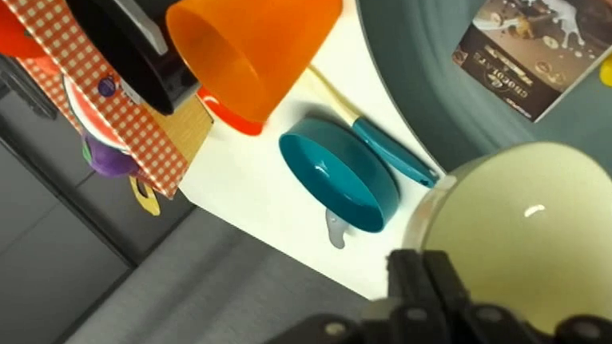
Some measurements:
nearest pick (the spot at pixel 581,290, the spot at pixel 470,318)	The spot at pixel 470,318
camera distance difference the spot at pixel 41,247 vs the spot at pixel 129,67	2416 mm
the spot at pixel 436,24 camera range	292 mm
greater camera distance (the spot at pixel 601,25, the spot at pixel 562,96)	The spot at pixel 562,96
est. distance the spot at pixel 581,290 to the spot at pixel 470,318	72 mm
